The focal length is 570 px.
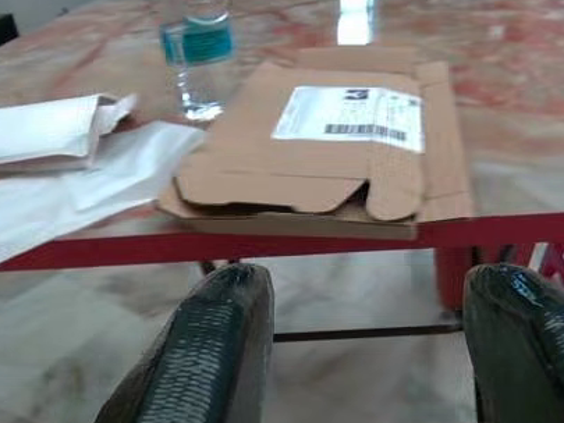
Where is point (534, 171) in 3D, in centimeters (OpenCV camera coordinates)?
(15.2, -2.4, 32.9)

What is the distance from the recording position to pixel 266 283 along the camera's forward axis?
0.319 feet

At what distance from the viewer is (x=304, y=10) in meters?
0.81

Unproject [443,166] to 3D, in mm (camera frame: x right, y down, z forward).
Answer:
(94, -26, 324)

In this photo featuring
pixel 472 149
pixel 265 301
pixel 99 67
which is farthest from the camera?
pixel 99 67

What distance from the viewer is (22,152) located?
37.9cm

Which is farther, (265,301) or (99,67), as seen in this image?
(99,67)

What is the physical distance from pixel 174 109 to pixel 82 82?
16.4 centimetres

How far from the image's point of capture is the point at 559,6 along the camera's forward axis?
751 millimetres

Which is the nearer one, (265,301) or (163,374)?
(163,374)

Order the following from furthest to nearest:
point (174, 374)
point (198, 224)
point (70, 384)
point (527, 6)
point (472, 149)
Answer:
point (70, 384) > point (527, 6) > point (472, 149) > point (198, 224) > point (174, 374)

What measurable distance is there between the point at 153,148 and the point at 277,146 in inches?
3.66

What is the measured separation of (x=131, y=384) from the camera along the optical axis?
0.208ft

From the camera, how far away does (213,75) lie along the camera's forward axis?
0.43 metres

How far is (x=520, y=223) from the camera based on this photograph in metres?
0.29

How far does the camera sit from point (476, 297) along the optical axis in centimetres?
9.1

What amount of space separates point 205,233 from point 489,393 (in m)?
0.23

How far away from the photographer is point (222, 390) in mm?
61

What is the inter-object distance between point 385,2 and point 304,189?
0.63 meters

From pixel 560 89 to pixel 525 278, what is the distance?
42.9 cm

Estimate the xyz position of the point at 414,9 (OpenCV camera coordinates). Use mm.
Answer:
(184, -280, 782)

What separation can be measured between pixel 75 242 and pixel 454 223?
0.658 feet

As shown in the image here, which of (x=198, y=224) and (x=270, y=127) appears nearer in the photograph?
(x=198, y=224)
